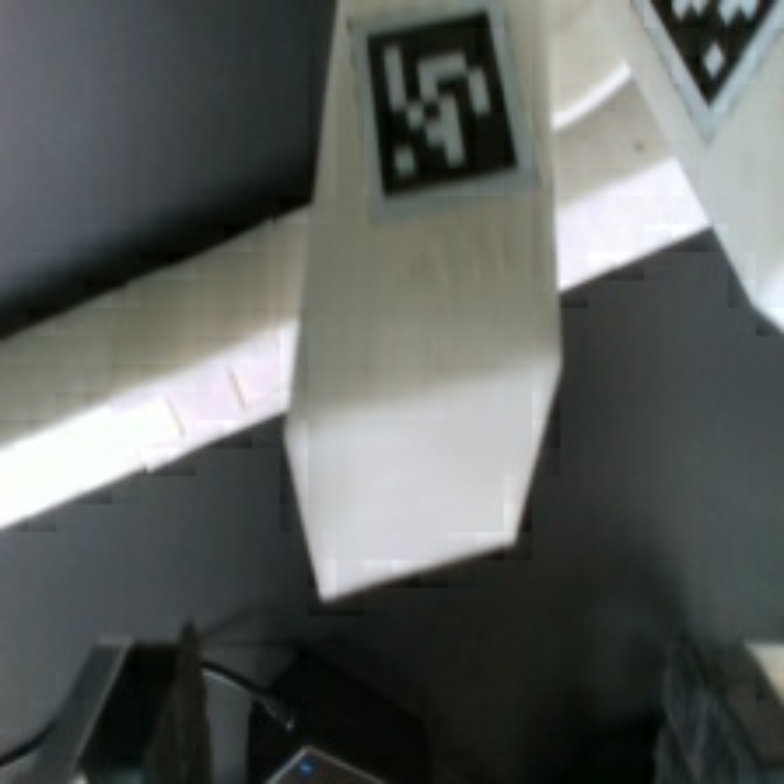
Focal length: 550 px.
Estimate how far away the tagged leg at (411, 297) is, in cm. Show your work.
Actual size ≈ 3.4 cm
Edges: (306, 285), (559, 316)
Size in the image = sqrt((559 - 306)^2 + (316 - 285)^2) = 255 px
Distance from the camera = focal length * actual size / size in the image = 550 * 3.4 / 255 = 7.3 cm
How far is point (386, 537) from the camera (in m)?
0.089
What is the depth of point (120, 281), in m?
0.187
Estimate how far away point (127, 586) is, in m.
0.262
